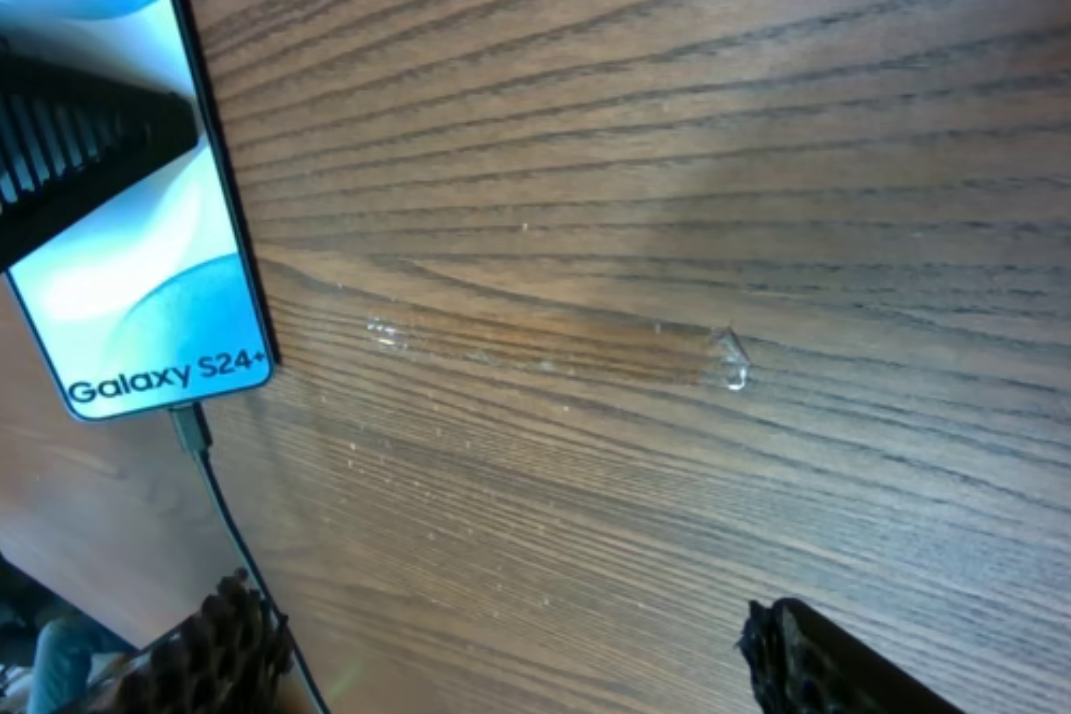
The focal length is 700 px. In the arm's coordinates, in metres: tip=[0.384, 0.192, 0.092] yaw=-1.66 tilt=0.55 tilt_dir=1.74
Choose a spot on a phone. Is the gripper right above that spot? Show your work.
Phone: pixel (136, 291)
Spot straight below the gripper: (746, 329)
Error right in the picture ≈ -0.217 m
Error up in the picture ≈ -0.032 m (measured parallel to the ground, though from here the point appears above the landing spot)
Picture right, in the arm's axes = (cos(yaw), sin(yaw)) = (cos(-1.66), sin(-1.66)) = (-0.089, -0.996)
Picture up, in the arm's axes = (-sin(yaw), cos(yaw)) = (0.996, -0.089)
Move = error right * picture right + error up * picture up = -0.217 * (-0.089, -0.996) + (-0.032) * (0.996, -0.089) = (-0.013, 0.219) m
Target = tip + move = (0.384, 0.192) + (-0.013, 0.219) = (0.371, 0.411) m
Length of the move = sqrt((-0.013)^2 + 0.219^2) = 0.219 m
Lined up (within 0.02 m)? 0.219 >= 0.02, so no
